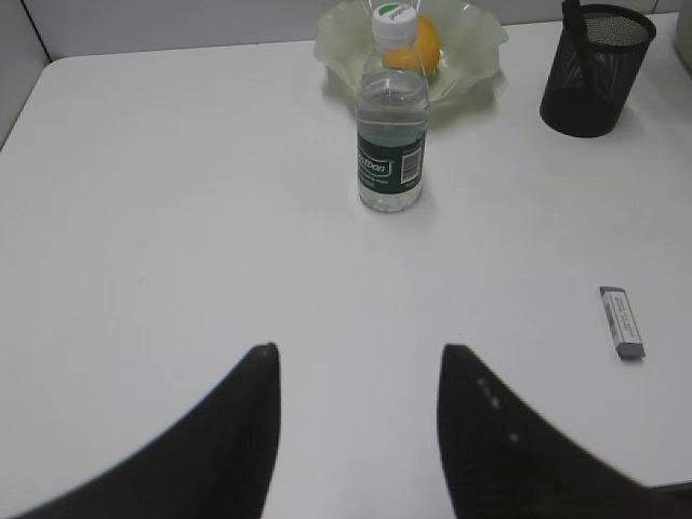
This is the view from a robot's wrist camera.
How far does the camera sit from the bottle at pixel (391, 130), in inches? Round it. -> 16
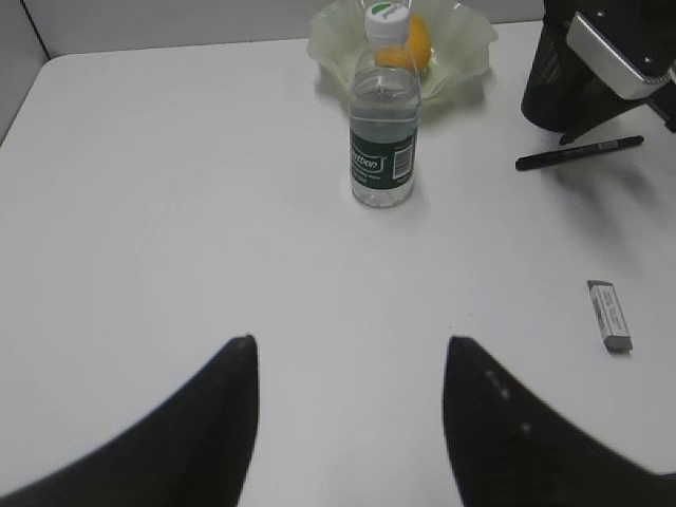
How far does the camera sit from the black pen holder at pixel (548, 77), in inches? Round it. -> 21
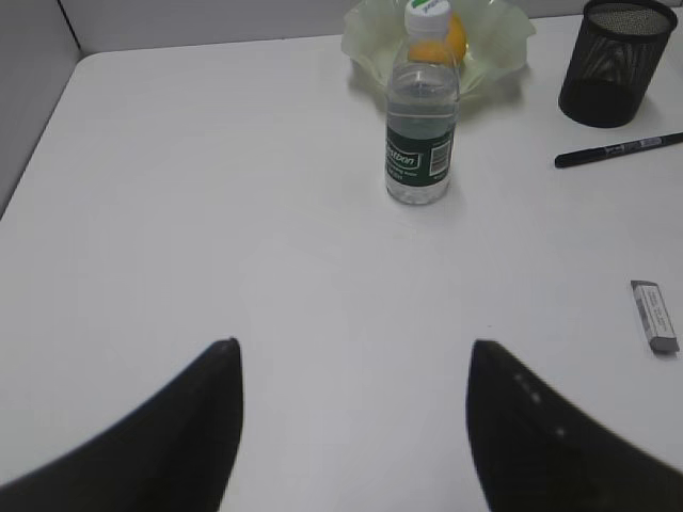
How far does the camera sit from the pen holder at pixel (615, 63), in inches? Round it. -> 19
